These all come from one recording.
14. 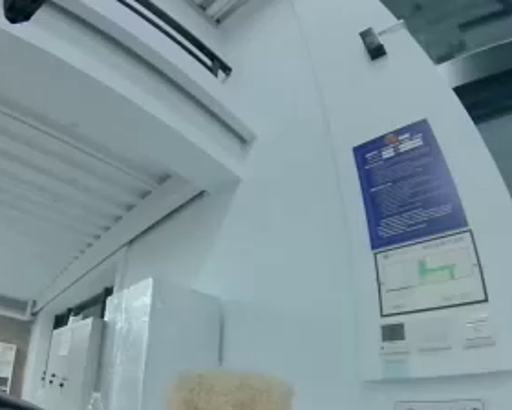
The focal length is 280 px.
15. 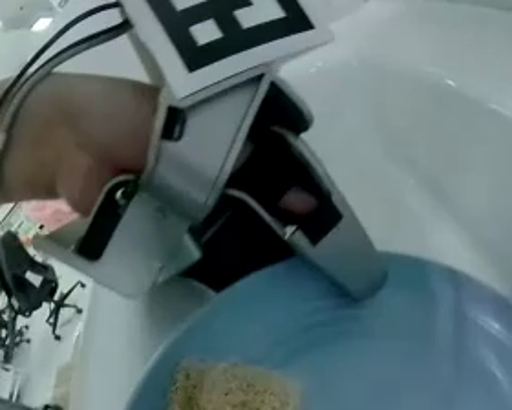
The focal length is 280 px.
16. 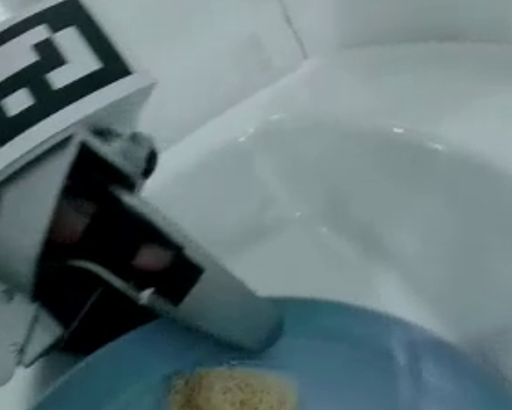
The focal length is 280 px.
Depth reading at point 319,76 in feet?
About 1.0ft

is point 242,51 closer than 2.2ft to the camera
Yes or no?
Yes

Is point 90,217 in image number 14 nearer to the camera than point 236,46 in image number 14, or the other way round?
Point 90,217 in image number 14

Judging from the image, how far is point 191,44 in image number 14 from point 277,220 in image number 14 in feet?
About 6.0ft

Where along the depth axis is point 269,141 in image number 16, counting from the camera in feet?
About 0.9ft

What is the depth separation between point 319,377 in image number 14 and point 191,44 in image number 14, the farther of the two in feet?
About 4.9ft

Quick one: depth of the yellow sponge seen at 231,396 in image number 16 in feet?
About 0.3ft

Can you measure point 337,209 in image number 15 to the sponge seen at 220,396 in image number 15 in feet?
About 0.3ft

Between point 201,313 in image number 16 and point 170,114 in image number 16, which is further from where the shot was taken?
Point 170,114 in image number 16

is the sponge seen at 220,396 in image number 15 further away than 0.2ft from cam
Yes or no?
Yes

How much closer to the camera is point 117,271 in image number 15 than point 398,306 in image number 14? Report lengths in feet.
2.0ft

